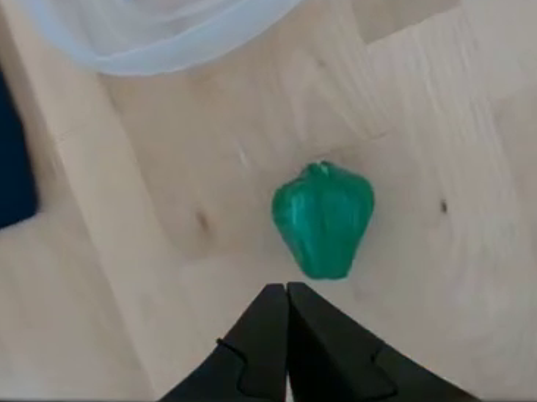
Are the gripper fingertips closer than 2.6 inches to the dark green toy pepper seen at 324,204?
nope
